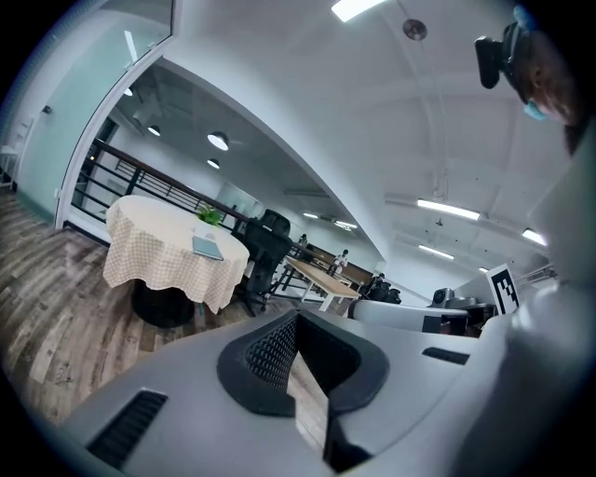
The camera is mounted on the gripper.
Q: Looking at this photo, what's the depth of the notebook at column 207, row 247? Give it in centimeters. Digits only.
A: 66.1
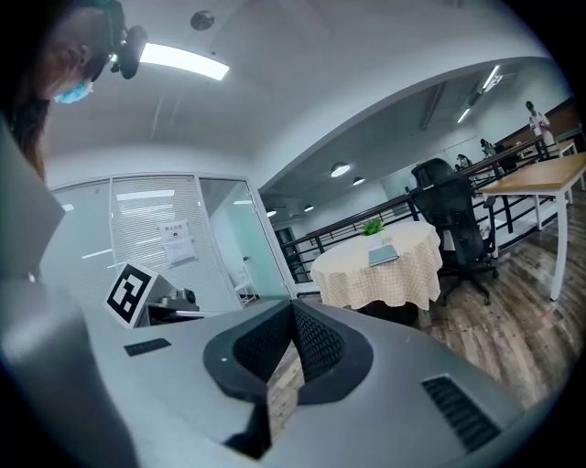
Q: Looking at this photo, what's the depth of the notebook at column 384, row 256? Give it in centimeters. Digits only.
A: 62.4
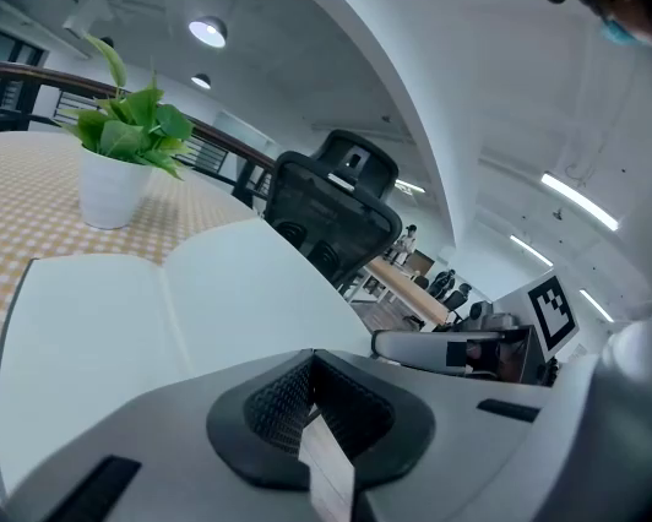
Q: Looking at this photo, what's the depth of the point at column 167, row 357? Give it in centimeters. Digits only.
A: 10.1
